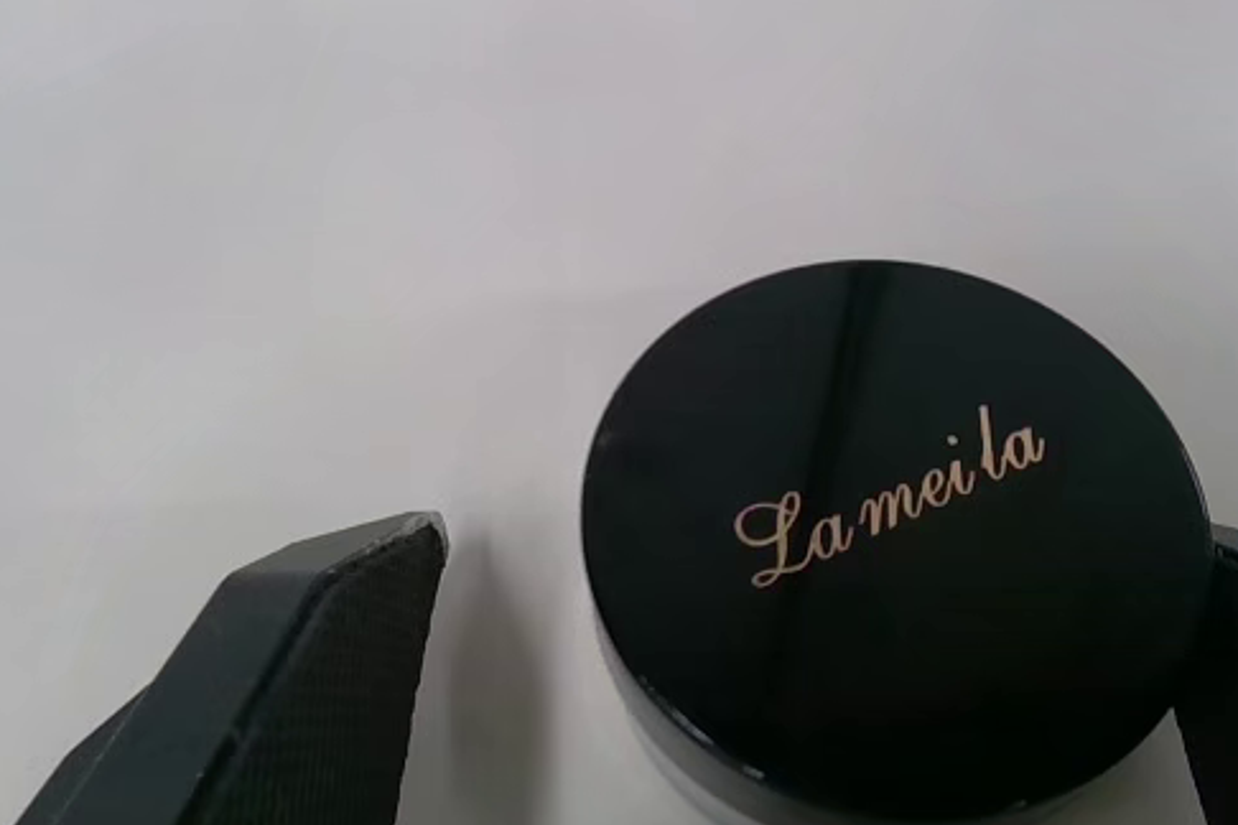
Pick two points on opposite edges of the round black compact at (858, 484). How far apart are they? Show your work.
Real span: about 4.8 cm
Edge pixels: (757, 281), (1027, 821)
Span in pixels = sqrt((1027 - 757)^2 + (821 - 281)^2) = 604 px
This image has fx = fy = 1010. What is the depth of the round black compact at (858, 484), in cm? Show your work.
Depth = focal length * real span / span in pixels = 1010 * 4.8 / 604 = 8.0 cm
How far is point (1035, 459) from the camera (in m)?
0.080
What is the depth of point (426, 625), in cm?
9.1
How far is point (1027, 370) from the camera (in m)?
0.083
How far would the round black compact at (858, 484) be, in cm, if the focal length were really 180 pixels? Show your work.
Depth = focal length * real span / span in pixels = 180 * 4.8 / 604 = 1.4 cm
